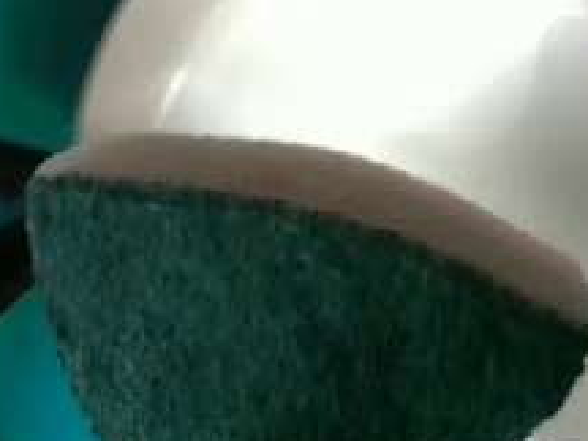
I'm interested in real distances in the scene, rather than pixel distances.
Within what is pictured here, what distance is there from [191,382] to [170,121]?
0.166 m

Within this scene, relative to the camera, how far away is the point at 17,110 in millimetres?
305

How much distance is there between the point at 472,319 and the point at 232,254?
2.3cm

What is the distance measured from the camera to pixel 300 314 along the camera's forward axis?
3.16 inches

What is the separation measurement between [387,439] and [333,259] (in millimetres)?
18

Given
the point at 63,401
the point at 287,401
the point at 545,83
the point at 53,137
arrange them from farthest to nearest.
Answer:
the point at 63,401 > the point at 53,137 > the point at 545,83 > the point at 287,401

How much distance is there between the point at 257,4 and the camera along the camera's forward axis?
0.701 feet

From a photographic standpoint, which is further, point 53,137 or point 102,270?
point 53,137

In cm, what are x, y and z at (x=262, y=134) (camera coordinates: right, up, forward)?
(-0.8, 2.1, 22.1)

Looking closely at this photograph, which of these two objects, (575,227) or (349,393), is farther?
(575,227)

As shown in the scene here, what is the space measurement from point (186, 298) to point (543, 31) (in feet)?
0.362

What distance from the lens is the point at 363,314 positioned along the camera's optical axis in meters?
0.080

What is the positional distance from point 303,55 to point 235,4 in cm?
2.4

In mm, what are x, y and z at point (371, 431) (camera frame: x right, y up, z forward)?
(7, -20, 82)

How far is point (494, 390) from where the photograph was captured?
8.4cm

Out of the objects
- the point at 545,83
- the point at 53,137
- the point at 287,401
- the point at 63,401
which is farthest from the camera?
the point at 63,401

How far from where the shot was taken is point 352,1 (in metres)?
0.196

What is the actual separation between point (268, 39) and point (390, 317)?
0.472ft

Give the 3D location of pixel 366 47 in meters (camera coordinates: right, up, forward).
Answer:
(0.015, 0.037, 0.195)

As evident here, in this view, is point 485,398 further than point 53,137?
No

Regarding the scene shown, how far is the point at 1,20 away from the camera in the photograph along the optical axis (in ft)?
0.989

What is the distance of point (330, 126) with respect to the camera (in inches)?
8.12

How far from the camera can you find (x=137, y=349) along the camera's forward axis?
8.4cm
